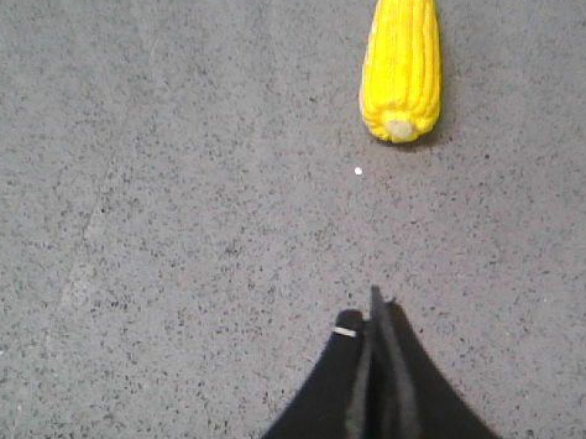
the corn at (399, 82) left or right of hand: Right.
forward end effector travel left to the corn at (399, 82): 11 inches.
